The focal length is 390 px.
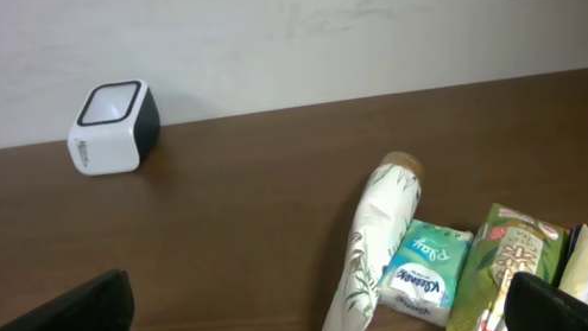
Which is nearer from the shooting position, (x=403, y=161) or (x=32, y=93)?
(x=403, y=161)

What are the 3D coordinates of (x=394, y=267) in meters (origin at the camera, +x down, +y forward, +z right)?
(0.073, 0.276, 0.073)

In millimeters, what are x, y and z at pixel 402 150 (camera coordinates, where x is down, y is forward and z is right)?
(-19, 467, 134)

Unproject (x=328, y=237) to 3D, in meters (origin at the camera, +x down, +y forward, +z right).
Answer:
(0.067, 0.359, 0.033)

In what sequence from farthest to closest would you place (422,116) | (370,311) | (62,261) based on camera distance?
(422,116) > (62,261) > (370,311)

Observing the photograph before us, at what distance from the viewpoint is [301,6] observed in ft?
1.789

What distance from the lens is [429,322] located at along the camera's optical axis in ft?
0.886

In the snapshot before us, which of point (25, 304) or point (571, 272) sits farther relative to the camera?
point (25, 304)

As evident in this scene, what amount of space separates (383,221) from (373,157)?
179mm

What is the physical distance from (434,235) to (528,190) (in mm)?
149

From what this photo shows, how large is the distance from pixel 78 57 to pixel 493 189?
59.4cm

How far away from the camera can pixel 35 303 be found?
1.155ft

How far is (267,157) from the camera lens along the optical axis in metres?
0.504

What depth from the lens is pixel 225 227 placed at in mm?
397

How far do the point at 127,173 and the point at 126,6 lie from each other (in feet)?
0.781

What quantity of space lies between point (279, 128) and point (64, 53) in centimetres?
34.1

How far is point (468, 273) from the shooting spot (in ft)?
0.816

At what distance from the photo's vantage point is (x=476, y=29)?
1.831ft

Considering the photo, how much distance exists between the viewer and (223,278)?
33.9 cm

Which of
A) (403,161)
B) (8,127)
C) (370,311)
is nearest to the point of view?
(370,311)

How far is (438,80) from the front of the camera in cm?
60.2

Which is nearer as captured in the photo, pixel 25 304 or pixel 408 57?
pixel 25 304

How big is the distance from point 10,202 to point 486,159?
0.587 m
